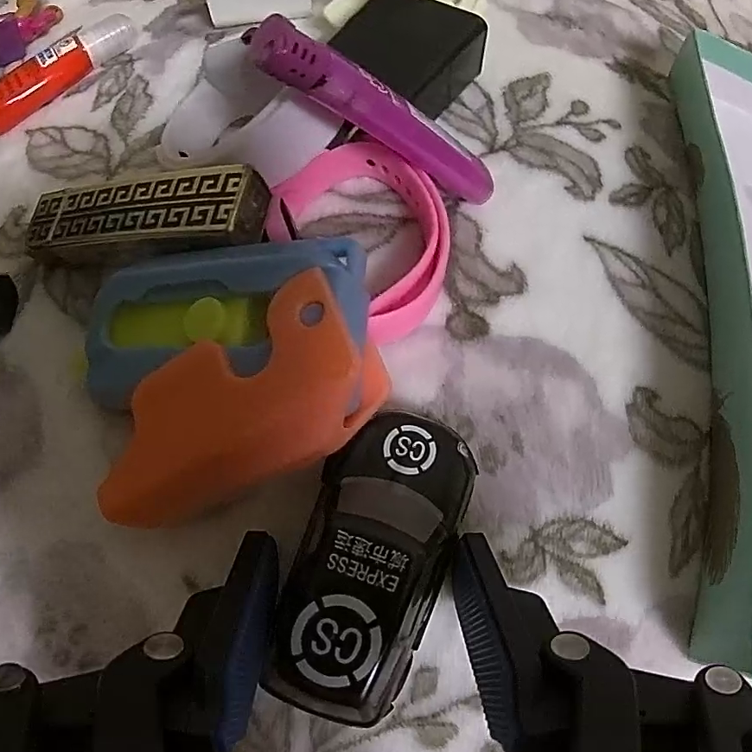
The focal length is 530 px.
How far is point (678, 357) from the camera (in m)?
0.14
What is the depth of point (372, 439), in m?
0.12
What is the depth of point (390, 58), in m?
0.13
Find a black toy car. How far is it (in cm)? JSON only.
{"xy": [364, 580], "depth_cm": 9.8}
